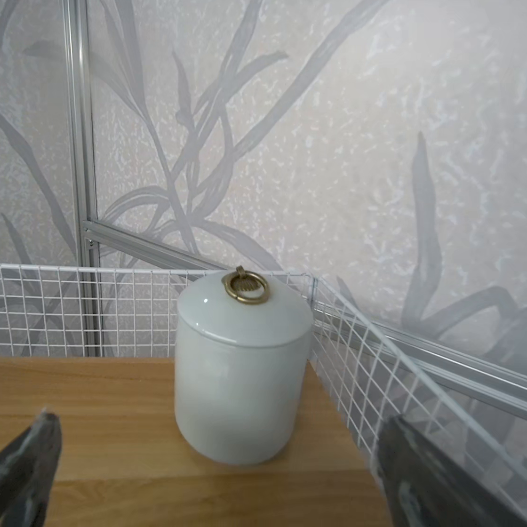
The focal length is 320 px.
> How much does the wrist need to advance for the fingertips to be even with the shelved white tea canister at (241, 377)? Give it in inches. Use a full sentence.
Along the tool axis, the shelved white tea canister at (241, 377) sits beyond the tool tip by 1.8 inches.
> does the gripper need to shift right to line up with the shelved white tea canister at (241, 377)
Yes.
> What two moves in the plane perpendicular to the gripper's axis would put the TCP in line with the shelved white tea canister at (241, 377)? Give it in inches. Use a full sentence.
The alignment correction needed for the shelved white tea canister at (241, 377) in the gripper's own frame is 0.4 inches right and 1.1 inches down.
